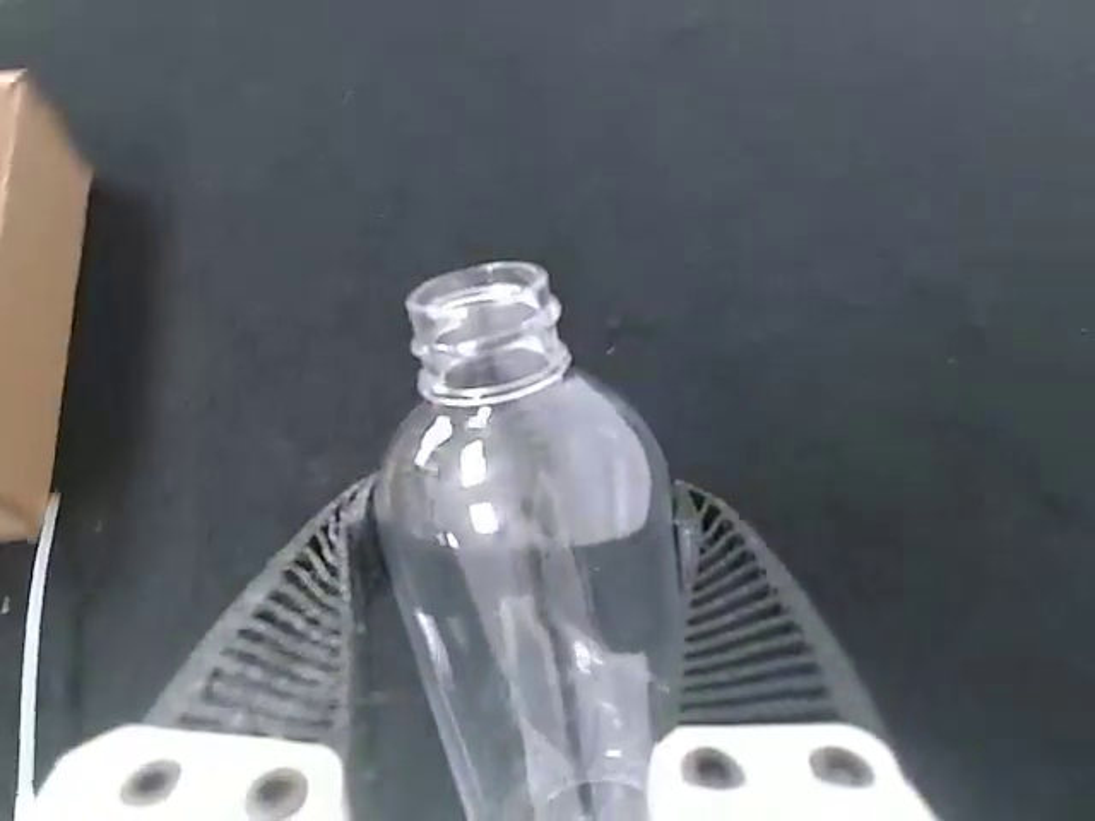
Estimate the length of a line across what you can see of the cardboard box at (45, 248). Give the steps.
True size ~ 14.3 cm
Opposite edges: (45, 101), (45, 507)
Apparent size = 507 - 101 = 406 px
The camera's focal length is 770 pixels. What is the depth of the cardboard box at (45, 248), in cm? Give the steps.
Distance from the camera = focal length * true size / apparent size = 770 * 14.3 / 406 = 27.1 cm
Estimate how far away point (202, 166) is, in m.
0.312
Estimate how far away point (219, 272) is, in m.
0.289
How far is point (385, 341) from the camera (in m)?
0.274
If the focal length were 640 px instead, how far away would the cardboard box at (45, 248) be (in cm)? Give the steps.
Distance from the camera = focal length * true size / apparent size = 640 * 14.3 / 406 = 22.5 cm
